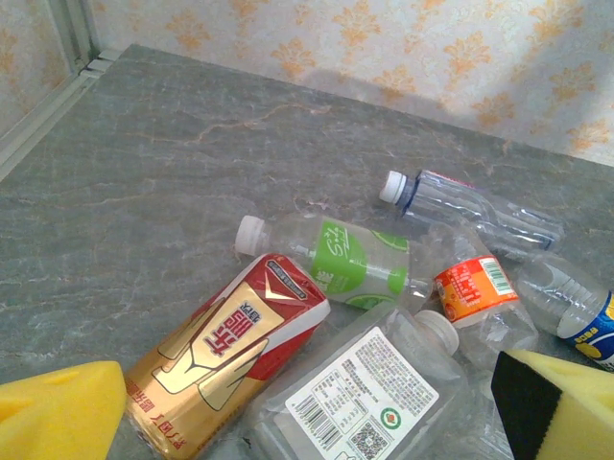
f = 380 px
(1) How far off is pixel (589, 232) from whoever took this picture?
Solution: It's about 45.5cm away.
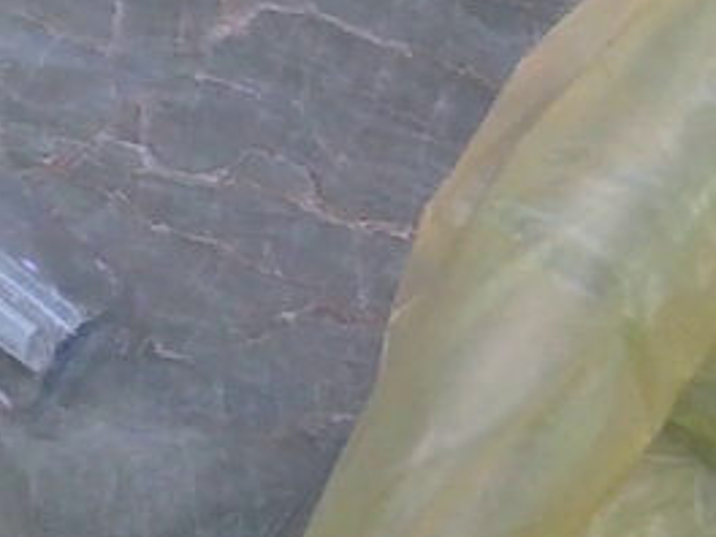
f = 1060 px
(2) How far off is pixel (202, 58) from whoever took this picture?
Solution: It's about 38.1cm away.
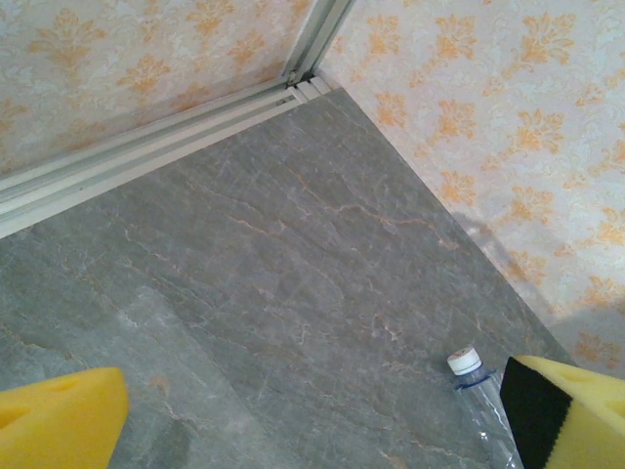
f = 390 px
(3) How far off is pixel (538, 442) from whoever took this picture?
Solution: It's about 7.9cm away.
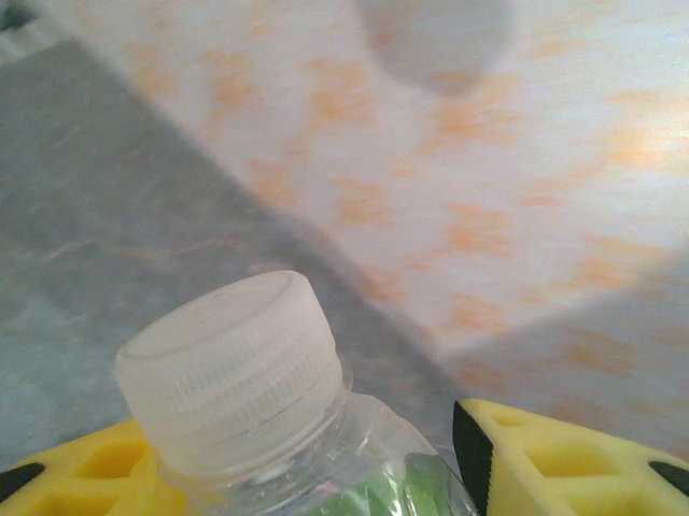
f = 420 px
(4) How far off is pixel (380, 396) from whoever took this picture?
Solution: It's about 40.7cm away.
